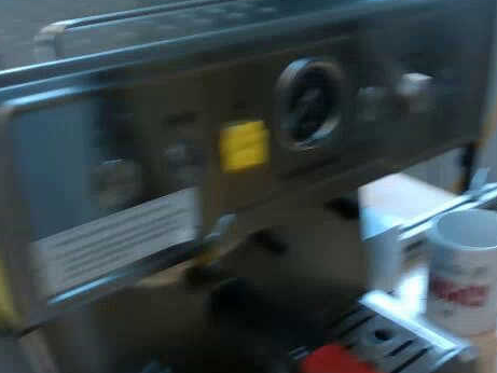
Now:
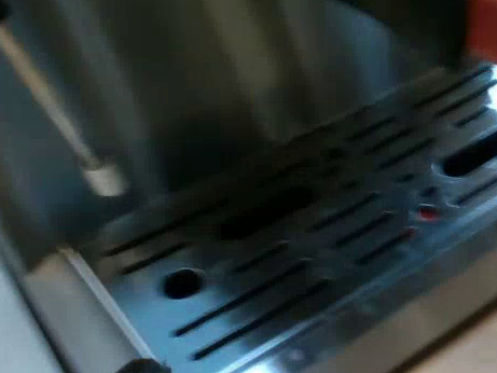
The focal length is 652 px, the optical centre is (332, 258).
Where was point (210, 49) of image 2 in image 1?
[153, 326]
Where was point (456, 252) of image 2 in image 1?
out of view
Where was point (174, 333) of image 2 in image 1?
out of view
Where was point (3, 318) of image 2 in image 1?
out of view
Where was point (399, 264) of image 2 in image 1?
out of view
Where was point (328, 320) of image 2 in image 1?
out of view
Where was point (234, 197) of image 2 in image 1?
out of view
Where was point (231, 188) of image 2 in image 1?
out of view
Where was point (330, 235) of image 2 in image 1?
out of view
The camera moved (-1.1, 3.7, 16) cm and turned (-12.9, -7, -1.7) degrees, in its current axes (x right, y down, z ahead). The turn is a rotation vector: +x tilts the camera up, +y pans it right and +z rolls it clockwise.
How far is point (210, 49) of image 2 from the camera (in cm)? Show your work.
Same point in image 1: (153, 326)
Lens distortion: small
Corrected for the turn = (153, 326) rotated by (12.9, 7, 1.7) degrees = (236, 174)
Disparity in y = 174 - 49 = 125 px
Pixels from centre = 174 - 258 = -84 px
Depth = (focal length · move down - pixels from centre · move ahead) / disparity = (652 · 3.7 - (-84) · 16) / 125 = (2412.4 - (-1344)) / 125 = 3756.4 / 125 = 30.1 cm
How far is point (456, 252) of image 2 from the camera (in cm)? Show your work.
Same point in image 1: out of view, so can't triangulate
Depth by eye ≈ 29.0 cm
